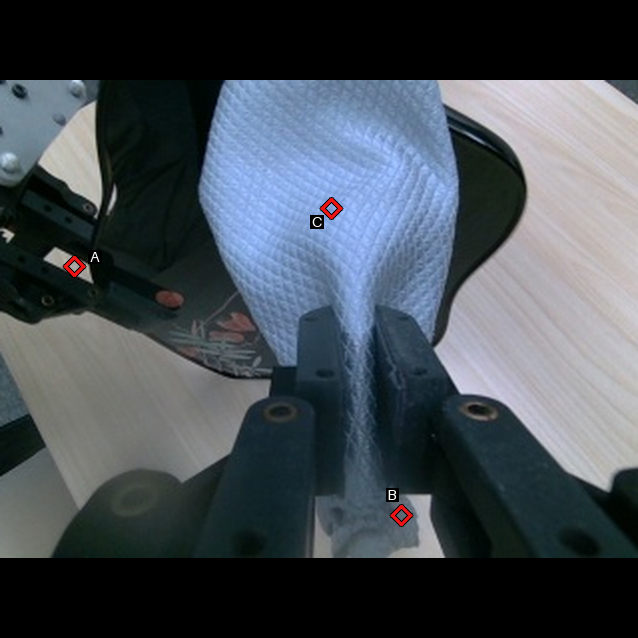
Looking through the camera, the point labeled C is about 9.9 cm away.
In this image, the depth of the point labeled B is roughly 8.6 cm.
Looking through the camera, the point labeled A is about 36.9 cm away.
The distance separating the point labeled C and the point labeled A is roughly 34.5 cm.
